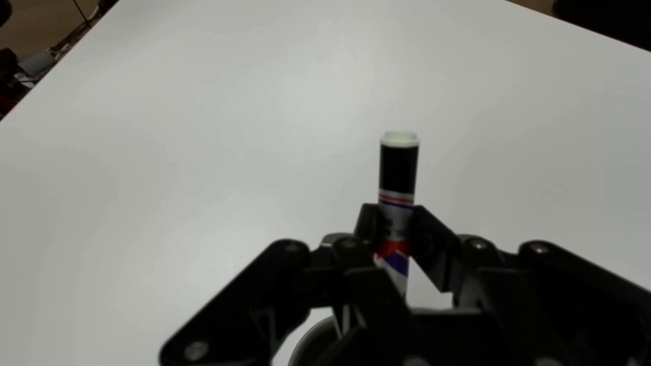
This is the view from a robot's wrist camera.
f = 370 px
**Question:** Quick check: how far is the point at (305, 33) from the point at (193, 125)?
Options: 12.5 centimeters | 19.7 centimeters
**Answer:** 19.7 centimeters

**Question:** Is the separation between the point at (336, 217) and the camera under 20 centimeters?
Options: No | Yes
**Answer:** No

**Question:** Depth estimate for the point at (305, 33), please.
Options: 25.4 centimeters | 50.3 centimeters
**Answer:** 50.3 centimeters

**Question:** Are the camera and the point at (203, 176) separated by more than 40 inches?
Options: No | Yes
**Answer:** No

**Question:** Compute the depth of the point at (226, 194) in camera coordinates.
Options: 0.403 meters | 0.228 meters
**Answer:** 0.403 meters

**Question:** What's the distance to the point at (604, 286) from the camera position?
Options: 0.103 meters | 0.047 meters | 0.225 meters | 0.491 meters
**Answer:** 0.103 meters

